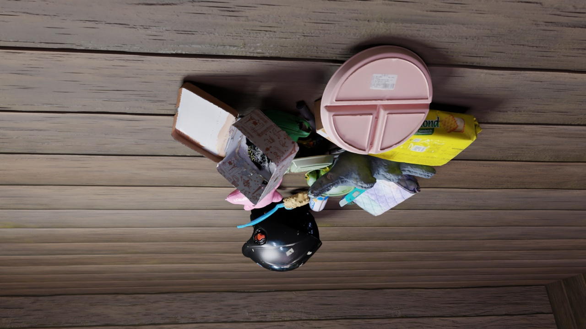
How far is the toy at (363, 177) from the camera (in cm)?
103.7
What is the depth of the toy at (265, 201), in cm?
125.0
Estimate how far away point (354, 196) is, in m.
1.239
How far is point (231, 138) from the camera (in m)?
0.854
